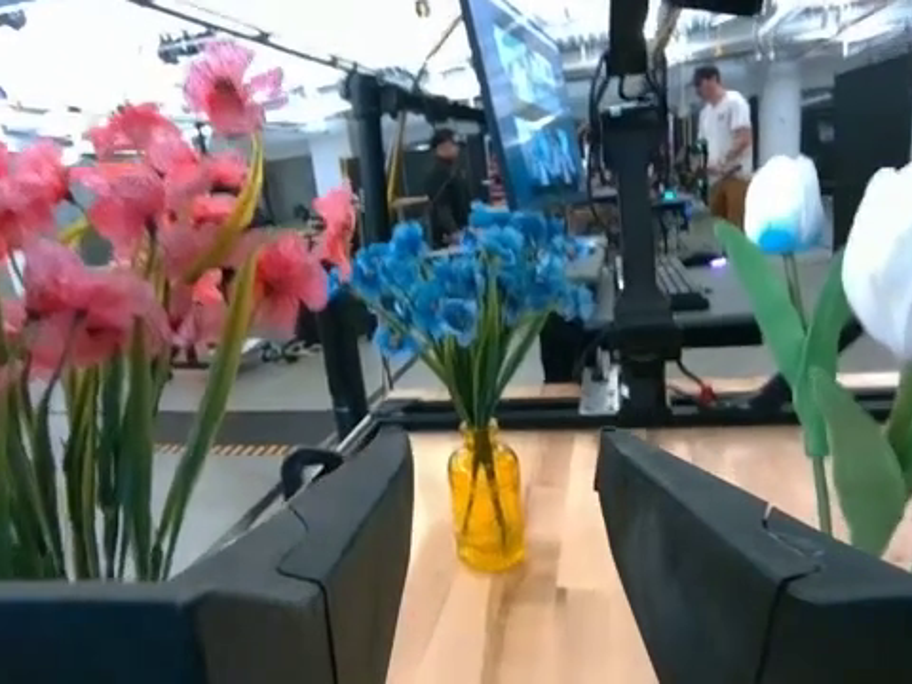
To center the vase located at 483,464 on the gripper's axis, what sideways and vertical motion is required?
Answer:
Right: 0.014 m, down: 0.220 m.
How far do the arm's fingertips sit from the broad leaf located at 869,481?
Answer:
0.120 m.
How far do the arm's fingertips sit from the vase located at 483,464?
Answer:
0.429 m.
